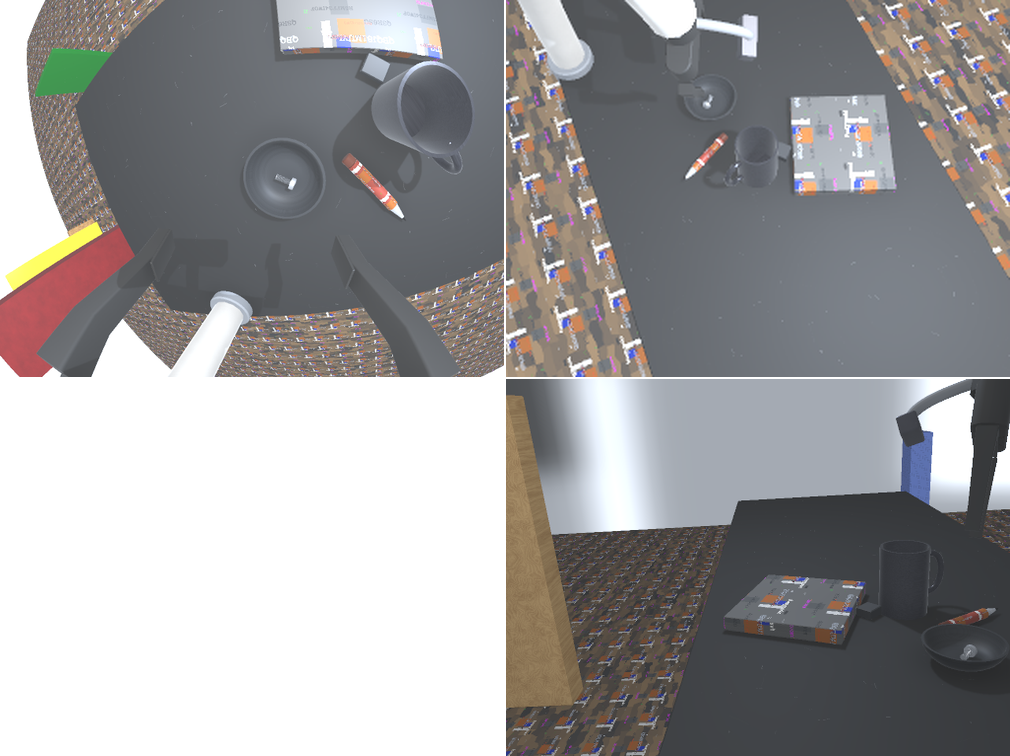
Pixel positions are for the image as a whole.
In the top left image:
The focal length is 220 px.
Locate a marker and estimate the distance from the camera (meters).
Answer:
(371,183), 0.231 meters

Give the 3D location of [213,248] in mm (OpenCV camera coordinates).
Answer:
(-68, 107, 370)

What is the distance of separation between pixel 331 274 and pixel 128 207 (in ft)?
1.403

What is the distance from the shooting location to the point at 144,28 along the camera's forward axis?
0.912ft

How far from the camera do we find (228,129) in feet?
0.949

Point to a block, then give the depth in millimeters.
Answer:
[375,68], 188 millimeters

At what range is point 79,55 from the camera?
0.920 metres

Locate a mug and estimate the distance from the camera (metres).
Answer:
(427, 112), 0.184 metres

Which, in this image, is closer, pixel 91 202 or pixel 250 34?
pixel 250 34

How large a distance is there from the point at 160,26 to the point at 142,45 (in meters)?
0.048

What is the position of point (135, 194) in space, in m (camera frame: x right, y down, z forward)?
(-0.239, 0.012, 0.403)

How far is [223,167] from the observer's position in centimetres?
31.0

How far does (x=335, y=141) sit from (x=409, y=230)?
165 mm

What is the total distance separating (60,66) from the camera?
0.885 meters

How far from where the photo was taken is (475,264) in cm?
20.6

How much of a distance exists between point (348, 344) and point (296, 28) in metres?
2.232

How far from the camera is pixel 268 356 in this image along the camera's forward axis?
6.336 ft

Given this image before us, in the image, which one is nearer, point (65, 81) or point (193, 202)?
point (193, 202)

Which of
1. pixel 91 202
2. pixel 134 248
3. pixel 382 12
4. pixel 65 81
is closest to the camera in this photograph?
pixel 382 12

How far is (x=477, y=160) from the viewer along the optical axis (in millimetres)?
175

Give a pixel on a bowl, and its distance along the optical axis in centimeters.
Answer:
(288, 167), 27.3 centimeters
